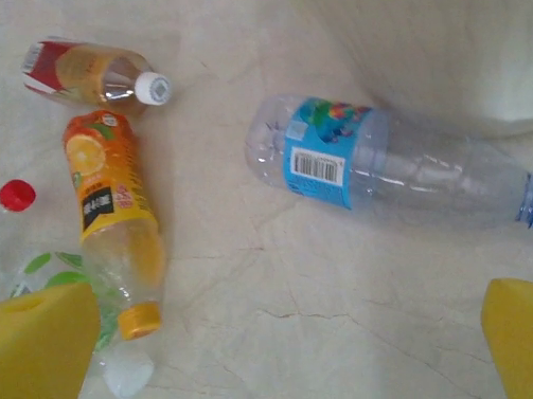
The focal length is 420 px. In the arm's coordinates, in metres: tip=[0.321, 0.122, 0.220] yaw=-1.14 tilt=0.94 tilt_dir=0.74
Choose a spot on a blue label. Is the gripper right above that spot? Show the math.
Blue label: at (321, 152)
Going straight down, the gripper lands at: (413, 320)
Offset right in the image ≈ -0.034 m
Offset up in the image ≈ 0.096 m
Image right, in the arm's axes = (cos(yaw), sin(yaw)) = (cos(-1.14), sin(-1.14)) = (0.418, -0.909)
Image up, in the arm's axes = (-sin(yaw), cos(yaw)) = (0.909, 0.418)
Move = offset right · image right + offset up · image up = -0.034 · (0.418, -0.909) + 0.096 · (0.909, 0.418) = (0.073, 0.071) m
Target = tip + move = (0.321, 0.122) + (0.073, 0.071) = (0.394, 0.193) m
Length of the move = √(0.073² + 0.071²) = 0.102 m
Lined up (within 0.02 m)? 0.102 ≥ 0.02, so no
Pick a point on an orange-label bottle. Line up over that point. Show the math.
Orange-label bottle: at (112, 209)
Going straight down, the gripper lands at: (413, 320)
Offset right in the image ≈ -0.218 m
Offset up in the image ≈ 0.086 m
Image right, in the arm's axes = (cos(yaw), sin(yaw)) = (cos(-1.14), sin(-1.14)) = (0.418, -0.909)
Image up, in the arm's axes = (-sin(yaw), cos(yaw)) = (0.909, 0.418)
Move = offset right · image right + offset up · image up = -0.218 · (0.418, -0.909) + 0.086 · (0.909, 0.418) = (-0.013, 0.234) m
Target = tip + move = (0.321, 0.122) + (-0.013, 0.234) = (0.308, 0.356) m
Length of the move = √((-0.013)² + 0.234²) = 0.234 m
Lined up already (within 0.02 m)? 0.234 ≥ 0.02, so no
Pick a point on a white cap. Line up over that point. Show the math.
White cap: at (153, 89)
Going straight down, the gripper lands at: (413, 320)
Offset right in the image ≈ -0.204 m
Offset up in the image ≈ 0.202 m
Image right, in the arm's axes = (cos(yaw), sin(yaw)) = (cos(-1.14), sin(-1.14)) = (0.418, -0.909)
Image up, in the arm's axes = (-sin(yaw), cos(yaw)) = (0.909, 0.418)
Move = offset right · image right + offset up · image up = -0.204 · (0.418, -0.909) + 0.202 · (0.909, 0.418) = (0.098, 0.270) m
Target = tip + move = (0.321, 0.122) + (0.098, 0.270) = (0.419, 0.392) m
Length of the move = √(0.098² + 0.270²) = 0.287 m
Lined up already (within 0.02 m)? 0.287 ≥ 0.02, so no
